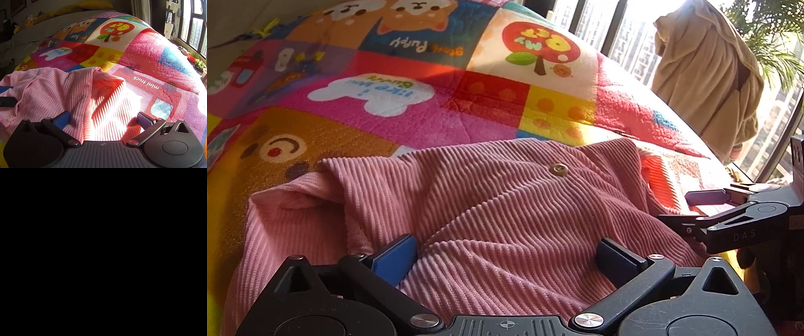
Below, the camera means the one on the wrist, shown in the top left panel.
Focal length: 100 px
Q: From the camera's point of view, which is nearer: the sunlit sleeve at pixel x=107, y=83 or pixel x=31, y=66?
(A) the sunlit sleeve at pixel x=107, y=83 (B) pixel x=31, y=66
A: (A)
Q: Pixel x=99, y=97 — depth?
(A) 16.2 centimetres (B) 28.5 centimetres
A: (A)
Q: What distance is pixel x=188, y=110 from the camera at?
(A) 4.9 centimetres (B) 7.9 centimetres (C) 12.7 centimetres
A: (C)
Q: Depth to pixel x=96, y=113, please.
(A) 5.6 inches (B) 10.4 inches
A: (A)
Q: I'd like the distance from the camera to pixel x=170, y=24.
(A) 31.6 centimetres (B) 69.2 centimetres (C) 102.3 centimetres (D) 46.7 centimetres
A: (C)
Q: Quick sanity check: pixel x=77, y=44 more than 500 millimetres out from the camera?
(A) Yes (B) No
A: (B)
